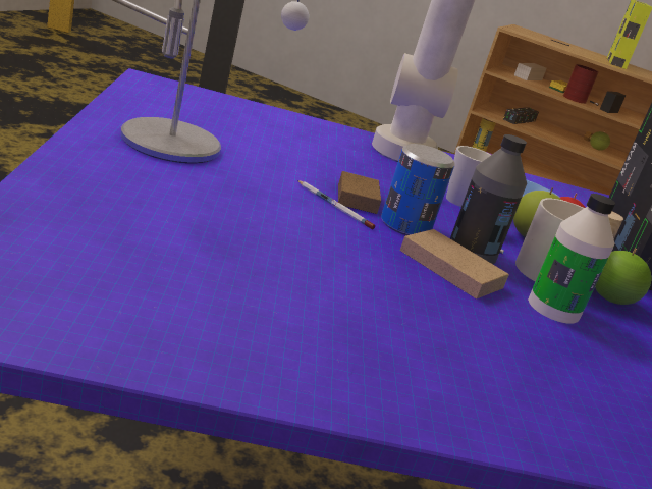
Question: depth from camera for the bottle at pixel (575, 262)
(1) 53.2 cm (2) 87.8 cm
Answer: 2

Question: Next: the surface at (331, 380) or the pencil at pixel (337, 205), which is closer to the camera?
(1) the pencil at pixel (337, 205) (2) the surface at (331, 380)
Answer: 2

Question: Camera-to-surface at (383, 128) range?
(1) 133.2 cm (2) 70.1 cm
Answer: 1

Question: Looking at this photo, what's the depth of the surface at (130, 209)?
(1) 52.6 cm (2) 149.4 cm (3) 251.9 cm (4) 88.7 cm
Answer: 4

